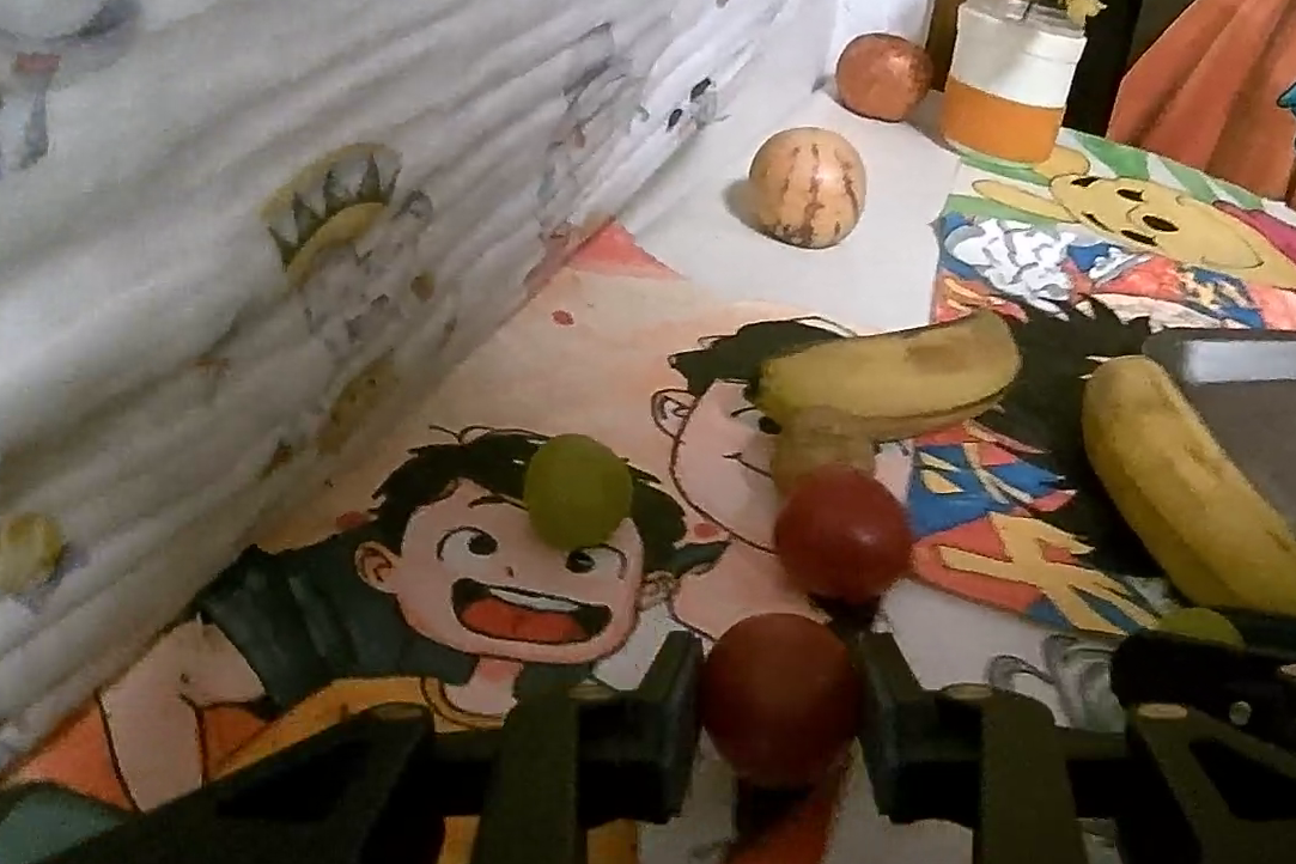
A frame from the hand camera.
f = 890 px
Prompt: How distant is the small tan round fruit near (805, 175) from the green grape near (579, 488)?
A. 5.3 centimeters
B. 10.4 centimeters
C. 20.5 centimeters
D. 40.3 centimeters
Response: C. 20.5 centimeters

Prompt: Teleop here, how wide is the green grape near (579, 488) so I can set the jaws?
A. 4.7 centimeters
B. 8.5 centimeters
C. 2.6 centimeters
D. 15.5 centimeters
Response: C. 2.6 centimeters

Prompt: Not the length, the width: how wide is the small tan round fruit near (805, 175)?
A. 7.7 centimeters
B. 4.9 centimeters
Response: B. 4.9 centimeters

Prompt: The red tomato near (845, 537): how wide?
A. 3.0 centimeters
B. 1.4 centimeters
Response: A. 3.0 centimeters

